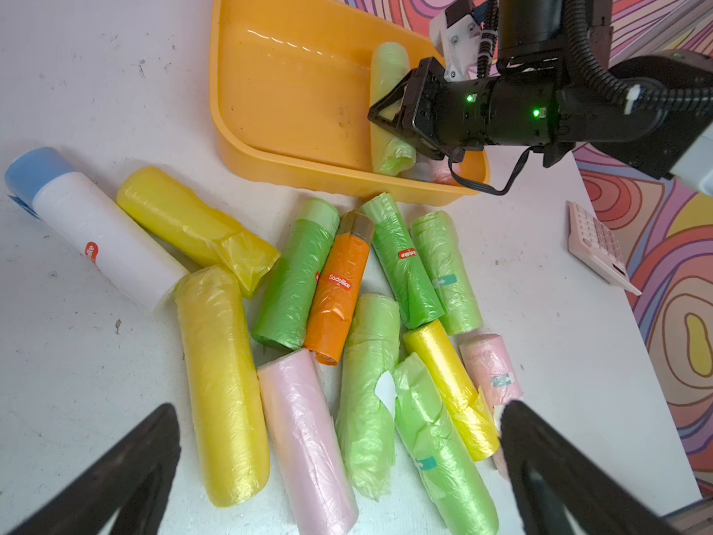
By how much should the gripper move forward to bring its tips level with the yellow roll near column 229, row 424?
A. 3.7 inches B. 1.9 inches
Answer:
A.
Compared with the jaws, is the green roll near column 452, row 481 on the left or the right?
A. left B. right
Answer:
B.
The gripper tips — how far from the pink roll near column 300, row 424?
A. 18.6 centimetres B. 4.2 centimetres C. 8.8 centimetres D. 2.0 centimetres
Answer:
A.
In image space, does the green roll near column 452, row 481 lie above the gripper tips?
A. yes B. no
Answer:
B.
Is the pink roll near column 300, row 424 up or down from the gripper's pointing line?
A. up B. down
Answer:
B.
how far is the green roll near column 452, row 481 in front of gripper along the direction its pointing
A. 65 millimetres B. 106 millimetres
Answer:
B.
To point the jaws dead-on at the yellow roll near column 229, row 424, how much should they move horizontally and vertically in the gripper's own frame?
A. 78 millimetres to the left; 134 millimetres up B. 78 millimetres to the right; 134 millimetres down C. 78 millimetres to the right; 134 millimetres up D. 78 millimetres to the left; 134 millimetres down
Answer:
D.
